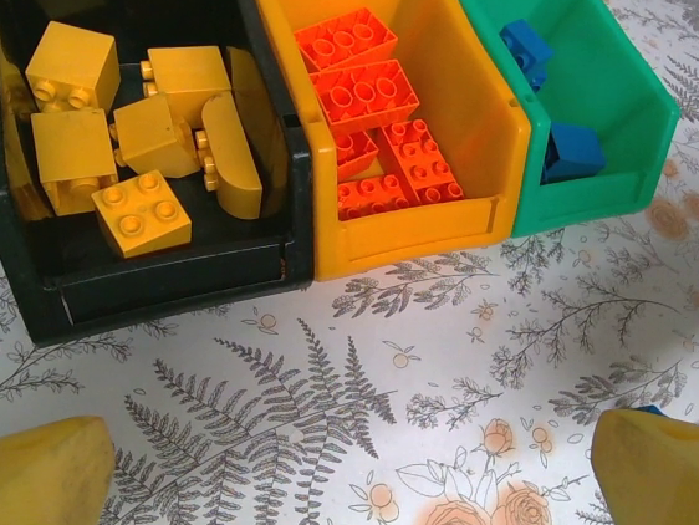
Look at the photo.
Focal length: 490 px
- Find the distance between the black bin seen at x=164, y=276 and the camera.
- around 20.2 centimetres
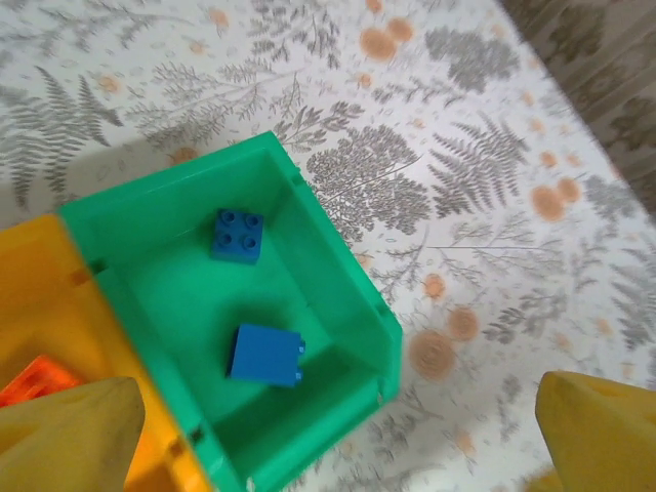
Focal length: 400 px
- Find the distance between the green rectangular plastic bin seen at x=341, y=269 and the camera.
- around 22.8 centimetres
